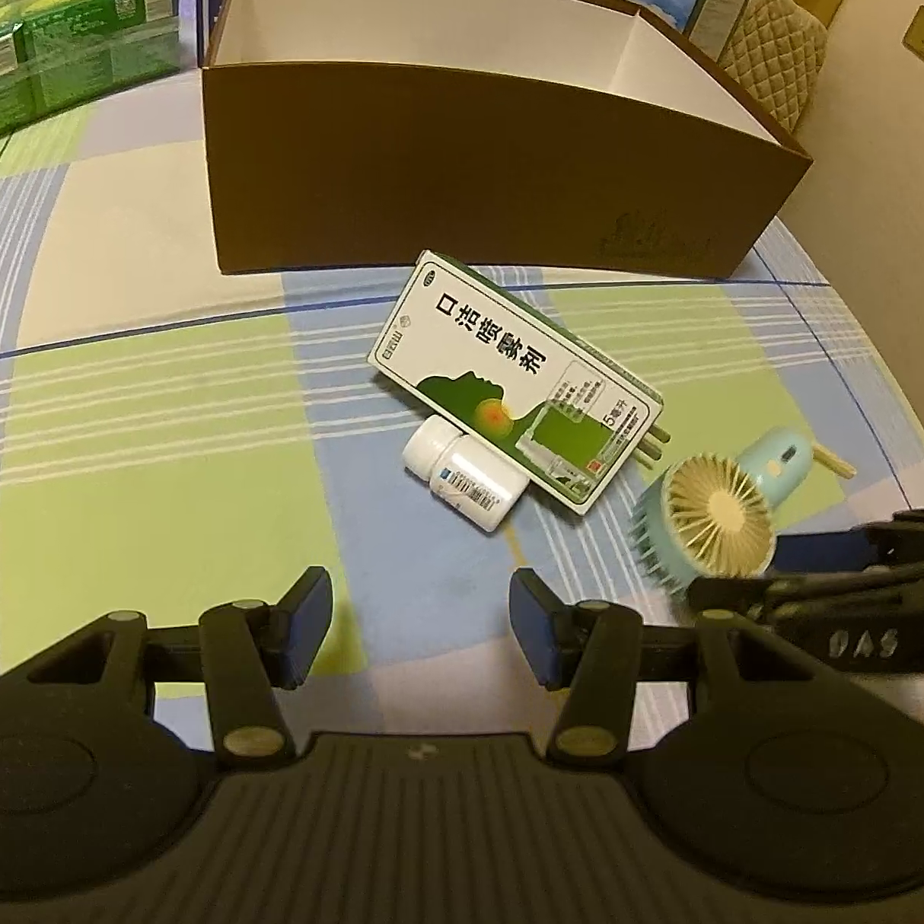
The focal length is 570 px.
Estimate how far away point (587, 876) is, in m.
0.039
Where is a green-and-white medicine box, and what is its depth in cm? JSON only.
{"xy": [516, 377], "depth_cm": 22.1}
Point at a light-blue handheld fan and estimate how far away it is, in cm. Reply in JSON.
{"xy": [714, 517], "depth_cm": 21.3}
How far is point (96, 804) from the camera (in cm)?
4.4
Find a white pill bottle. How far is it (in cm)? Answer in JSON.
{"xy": [466, 476], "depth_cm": 21.6}
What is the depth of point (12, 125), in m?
0.313
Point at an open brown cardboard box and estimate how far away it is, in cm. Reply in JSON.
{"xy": [474, 179], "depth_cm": 25.4}
